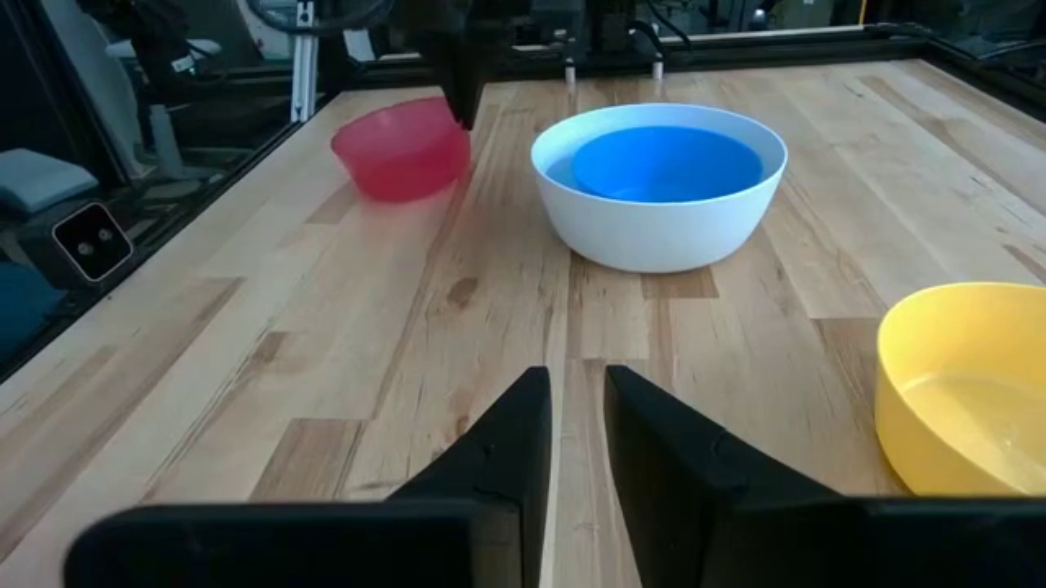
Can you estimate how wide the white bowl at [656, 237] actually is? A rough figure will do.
14 cm
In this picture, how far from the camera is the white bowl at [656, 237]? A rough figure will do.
30 cm
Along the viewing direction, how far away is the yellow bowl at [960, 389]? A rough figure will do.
24 cm
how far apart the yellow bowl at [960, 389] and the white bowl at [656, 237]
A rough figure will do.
16 cm
